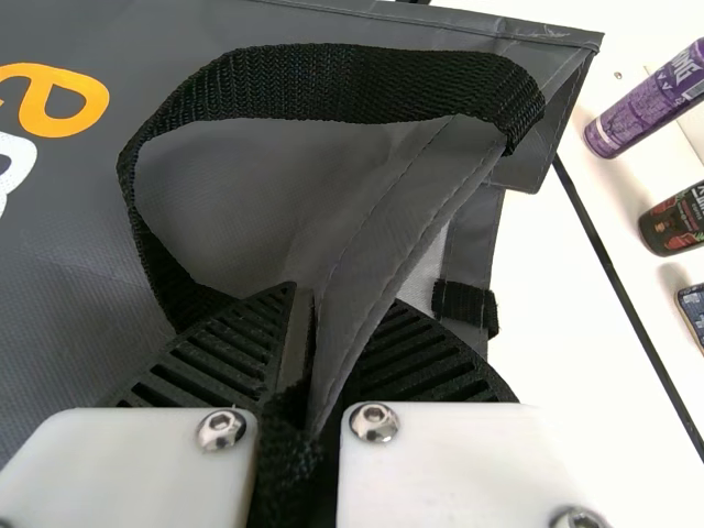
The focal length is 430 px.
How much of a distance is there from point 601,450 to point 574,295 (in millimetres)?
151

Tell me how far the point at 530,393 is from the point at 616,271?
204 mm

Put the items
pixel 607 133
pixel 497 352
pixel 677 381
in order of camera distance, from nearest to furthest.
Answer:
pixel 497 352 → pixel 677 381 → pixel 607 133

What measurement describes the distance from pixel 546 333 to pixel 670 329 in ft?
0.61

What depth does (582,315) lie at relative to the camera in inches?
17.57

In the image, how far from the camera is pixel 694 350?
486 mm

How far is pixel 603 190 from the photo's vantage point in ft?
1.75

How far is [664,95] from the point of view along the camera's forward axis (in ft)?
1.55

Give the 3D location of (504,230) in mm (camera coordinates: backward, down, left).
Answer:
(-453, -28, -161)

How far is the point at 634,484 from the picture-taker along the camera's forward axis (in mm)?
390

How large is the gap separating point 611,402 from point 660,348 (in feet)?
0.36

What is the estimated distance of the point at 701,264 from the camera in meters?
0.55

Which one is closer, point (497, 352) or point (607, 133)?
point (497, 352)

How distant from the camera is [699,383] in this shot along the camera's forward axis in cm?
47.0

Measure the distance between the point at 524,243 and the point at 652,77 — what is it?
25.3cm

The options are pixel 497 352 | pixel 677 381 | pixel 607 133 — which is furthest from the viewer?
pixel 607 133

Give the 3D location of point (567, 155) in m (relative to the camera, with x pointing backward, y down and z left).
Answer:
(-0.535, -0.128, -0.270)

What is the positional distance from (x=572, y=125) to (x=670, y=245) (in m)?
0.19

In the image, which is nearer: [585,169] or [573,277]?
[573,277]

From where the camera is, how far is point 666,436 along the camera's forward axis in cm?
42.5

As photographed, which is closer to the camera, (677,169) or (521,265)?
(521,265)

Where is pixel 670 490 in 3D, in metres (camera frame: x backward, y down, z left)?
(-0.402, 0.220, -0.301)

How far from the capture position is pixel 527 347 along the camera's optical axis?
40.7 cm
